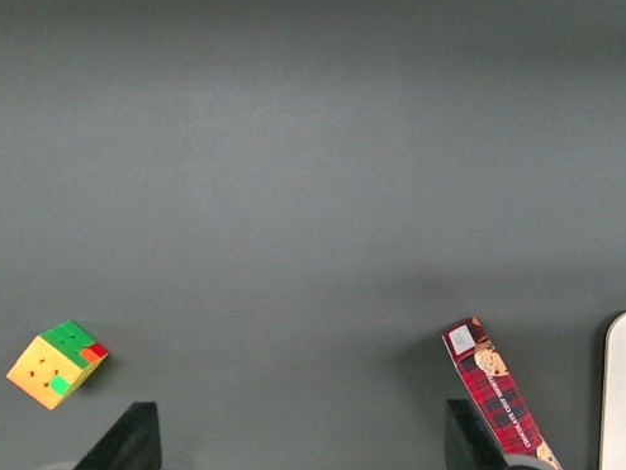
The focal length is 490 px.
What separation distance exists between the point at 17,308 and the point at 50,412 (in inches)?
4.91

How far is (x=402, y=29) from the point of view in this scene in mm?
490

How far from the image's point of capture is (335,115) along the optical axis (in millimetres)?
504

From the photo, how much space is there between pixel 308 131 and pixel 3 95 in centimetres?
32.2

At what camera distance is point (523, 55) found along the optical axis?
1.585 ft

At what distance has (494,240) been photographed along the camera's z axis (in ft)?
1.659

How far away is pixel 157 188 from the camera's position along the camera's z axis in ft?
1.729

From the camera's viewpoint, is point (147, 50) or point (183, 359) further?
point (183, 359)

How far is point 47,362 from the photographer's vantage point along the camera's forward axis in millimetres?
516

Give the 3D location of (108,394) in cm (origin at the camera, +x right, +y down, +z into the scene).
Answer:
(-23.0, 18.0, 55.8)

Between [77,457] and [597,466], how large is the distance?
589mm

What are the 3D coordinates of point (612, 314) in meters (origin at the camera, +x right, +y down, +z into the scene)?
(0.319, 0.085, 0.505)

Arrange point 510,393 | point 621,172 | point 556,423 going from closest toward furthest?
1. point 510,393
2. point 621,172
3. point 556,423

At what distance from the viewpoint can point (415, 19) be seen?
48.8 centimetres

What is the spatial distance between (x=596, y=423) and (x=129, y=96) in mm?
610

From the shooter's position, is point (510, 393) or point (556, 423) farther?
point (556, 423)

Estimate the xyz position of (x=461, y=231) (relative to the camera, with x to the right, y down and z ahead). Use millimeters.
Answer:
(156, -4, 507)

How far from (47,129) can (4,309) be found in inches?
8.09

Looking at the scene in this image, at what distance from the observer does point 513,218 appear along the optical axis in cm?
50.2

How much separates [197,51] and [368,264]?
0.280m

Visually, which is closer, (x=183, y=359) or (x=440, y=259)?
(x=440, y=259)

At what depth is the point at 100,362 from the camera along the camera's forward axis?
545mm

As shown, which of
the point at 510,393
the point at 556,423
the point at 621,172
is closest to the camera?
the point at 510,393
